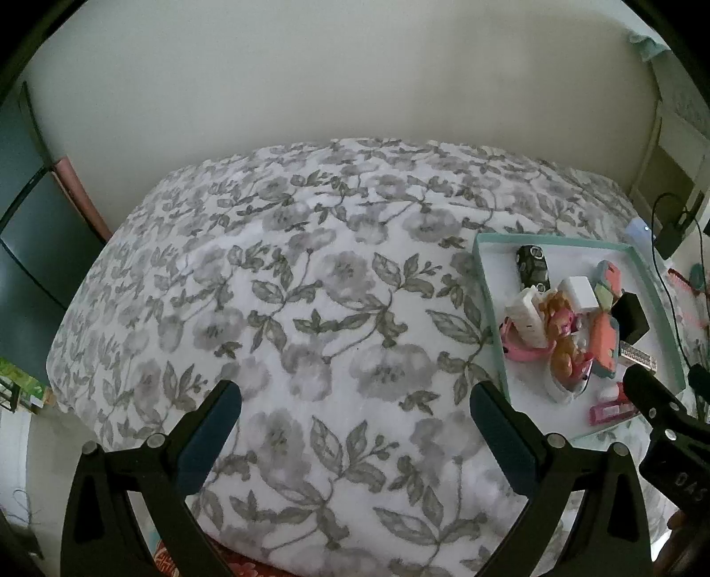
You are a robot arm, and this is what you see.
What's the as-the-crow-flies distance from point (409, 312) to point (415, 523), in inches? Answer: roughly 7.9 in
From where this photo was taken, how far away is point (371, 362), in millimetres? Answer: roughly 251 mm
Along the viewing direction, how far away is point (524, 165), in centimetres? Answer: roughly 40.3 cm
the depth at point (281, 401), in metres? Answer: roughly 0.241 m
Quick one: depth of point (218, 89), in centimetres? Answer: roughly 45.9 cm
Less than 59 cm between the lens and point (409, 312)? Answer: yes
